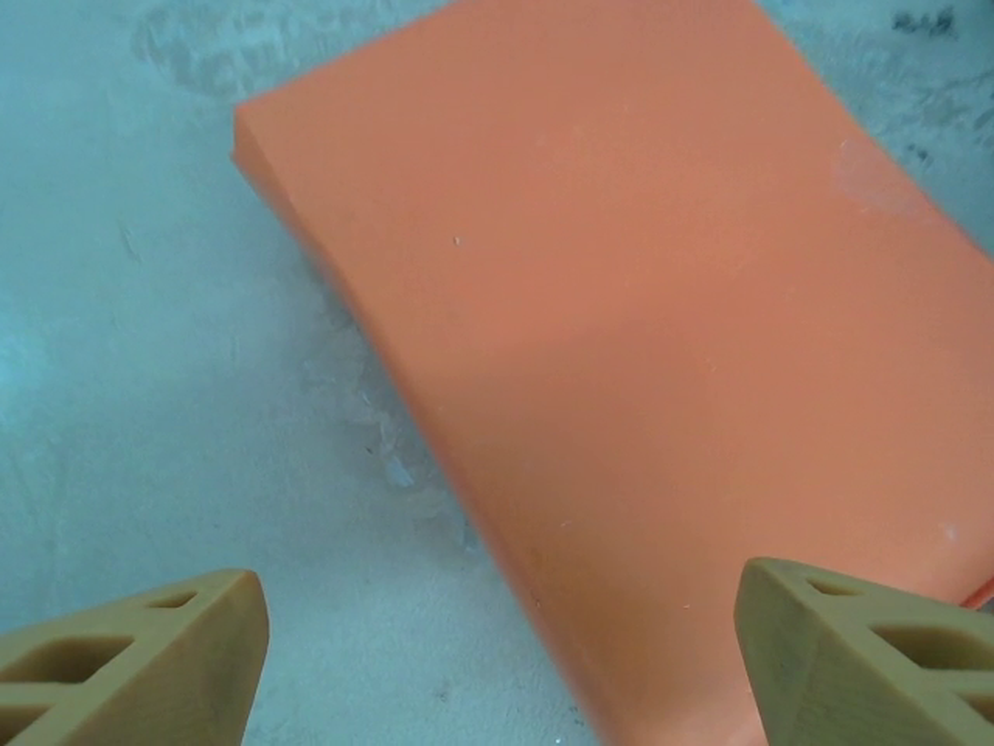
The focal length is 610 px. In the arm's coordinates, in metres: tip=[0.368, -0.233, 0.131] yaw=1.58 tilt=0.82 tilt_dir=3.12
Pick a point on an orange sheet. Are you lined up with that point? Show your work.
Orange sheet: at (681, 333)
Going straight down, the gripper lands at: (486, 593)
Offset right in the image: about 0.047 m
Offset up in the image: about 0.061 m
Image right, in the arm's axes = (cos(yaw), sin(yaw)) = (cos(1.58), sin(1.58)) = (-0.009, 1.000)
Image up, in the arm's axes = (-sin(yaw), cos(yaw)) = (-1.000, -0.009)
Move = offset right * image right + offset up * image up = 0.047 * (-0.009, 1.000) + 0.061 * (-1.000, -0.009) = (-0.061, 0.046) m
Target = tip + move = (0.368, -0.233) + (-0.061, 0.046) = (0.307, -0.187) m
Distance to move = sqrt((-0.061)^2 + 0.046^2) = 0.076 m
Lined up (within 0.02 m)? 0.076 >= 0.02, so no
